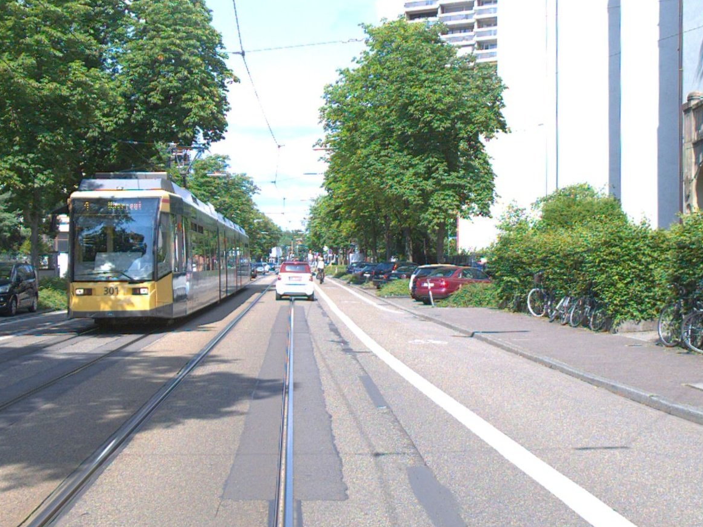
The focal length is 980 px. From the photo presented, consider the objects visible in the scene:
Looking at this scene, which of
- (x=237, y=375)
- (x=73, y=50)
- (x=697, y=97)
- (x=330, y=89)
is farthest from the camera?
(x=330, y=89)

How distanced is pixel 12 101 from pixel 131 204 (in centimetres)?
1444

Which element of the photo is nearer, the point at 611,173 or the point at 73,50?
the point at 73,50

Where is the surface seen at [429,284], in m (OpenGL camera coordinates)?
(2.91, -0.76, -36.77)

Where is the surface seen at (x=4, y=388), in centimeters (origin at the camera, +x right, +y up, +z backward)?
(-437, -151, -1219)

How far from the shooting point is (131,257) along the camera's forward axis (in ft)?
69.3

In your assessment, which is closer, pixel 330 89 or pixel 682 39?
pixel 682 39

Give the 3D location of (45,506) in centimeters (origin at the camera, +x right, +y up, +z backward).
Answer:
(-194, -147, -615)

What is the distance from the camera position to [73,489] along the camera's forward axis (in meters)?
6.66

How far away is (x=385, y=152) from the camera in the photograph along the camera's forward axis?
48702 millimetres

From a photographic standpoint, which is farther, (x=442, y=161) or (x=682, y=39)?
(x=442, y=161)

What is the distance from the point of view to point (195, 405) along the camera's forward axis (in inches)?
416

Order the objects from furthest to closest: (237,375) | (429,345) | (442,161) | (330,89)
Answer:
(330,89)
(442,161)
(429,345)
(237,375)

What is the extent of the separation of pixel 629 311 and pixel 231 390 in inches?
438

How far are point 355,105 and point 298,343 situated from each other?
134ft

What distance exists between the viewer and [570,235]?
23438 millimetres

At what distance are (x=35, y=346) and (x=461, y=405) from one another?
35.2ft

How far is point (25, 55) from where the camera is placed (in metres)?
33.9

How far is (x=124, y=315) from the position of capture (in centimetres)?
2056

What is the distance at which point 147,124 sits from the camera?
43.0 m

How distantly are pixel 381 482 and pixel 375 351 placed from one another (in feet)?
34.2

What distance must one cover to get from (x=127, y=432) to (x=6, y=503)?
7.68 feet

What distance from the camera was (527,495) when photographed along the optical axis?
6571 millimetres
